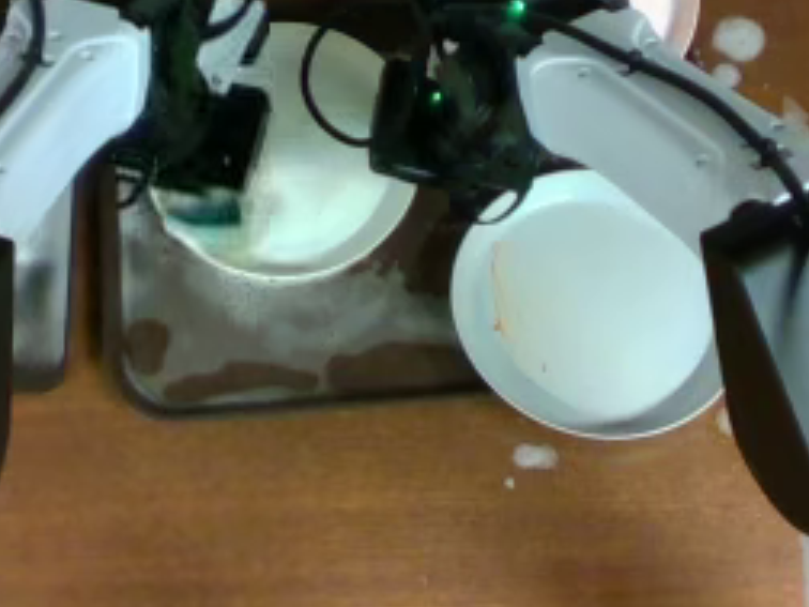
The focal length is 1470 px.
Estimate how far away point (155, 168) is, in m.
0.85
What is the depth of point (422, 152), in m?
0.87
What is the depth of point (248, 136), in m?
0.85
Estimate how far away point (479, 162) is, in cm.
84.5
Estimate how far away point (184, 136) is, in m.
0.82
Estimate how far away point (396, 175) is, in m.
0.88
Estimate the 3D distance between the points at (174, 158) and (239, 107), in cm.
5.2
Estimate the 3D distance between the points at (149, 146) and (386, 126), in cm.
14.3
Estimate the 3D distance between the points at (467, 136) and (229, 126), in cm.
14.1
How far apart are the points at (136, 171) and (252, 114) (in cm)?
7.6
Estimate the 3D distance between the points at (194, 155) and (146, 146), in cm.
3.7
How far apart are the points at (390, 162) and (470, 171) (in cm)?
4.9
